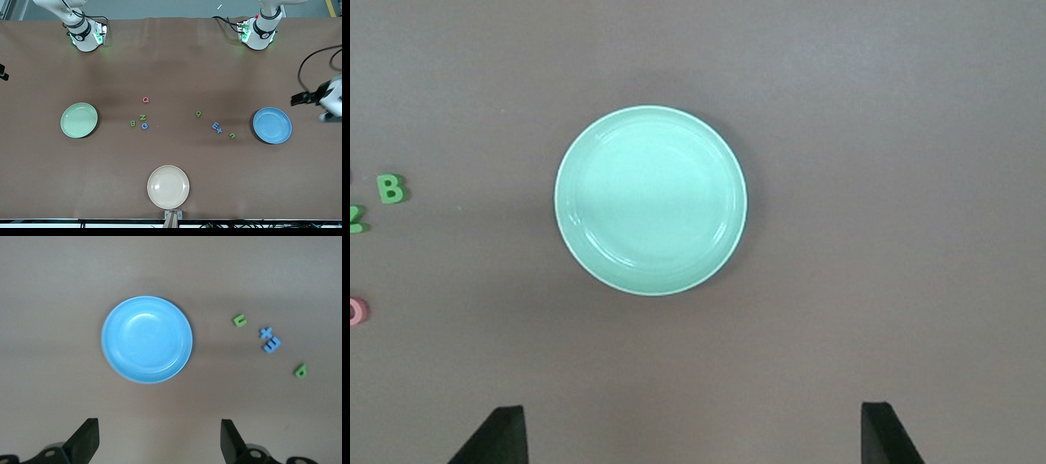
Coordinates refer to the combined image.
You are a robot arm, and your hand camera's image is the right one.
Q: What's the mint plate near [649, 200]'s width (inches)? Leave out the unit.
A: 7.9
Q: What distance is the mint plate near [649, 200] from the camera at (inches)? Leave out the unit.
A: 23.8
